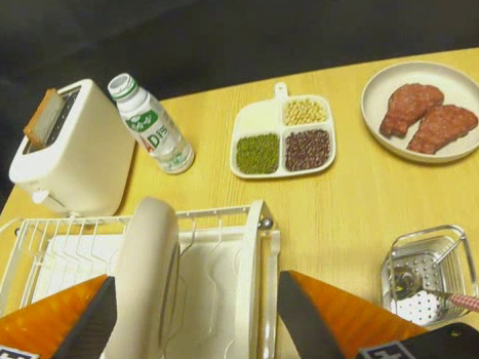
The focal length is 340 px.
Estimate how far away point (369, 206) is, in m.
0.374
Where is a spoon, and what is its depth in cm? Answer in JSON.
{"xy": [463, 301], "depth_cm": 19.4}
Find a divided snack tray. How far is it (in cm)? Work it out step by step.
Pixel: (257, 121)
Edge pixels: (232, 132), (333, 128)
Size in pixels = √((333 - 232)² + (132 - 128)²) = 101 px
Physical size ≈ 15.9 cm
Depth = focal length · physical size / size in pixels = 340 · 15.9 / 101 = 53.5 cm
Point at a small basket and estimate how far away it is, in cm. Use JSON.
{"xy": [431, 252], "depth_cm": 27.4}
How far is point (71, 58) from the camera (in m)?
0.678
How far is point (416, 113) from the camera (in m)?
0.418
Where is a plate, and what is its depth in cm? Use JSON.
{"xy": [463, 93], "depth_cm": 40.0}
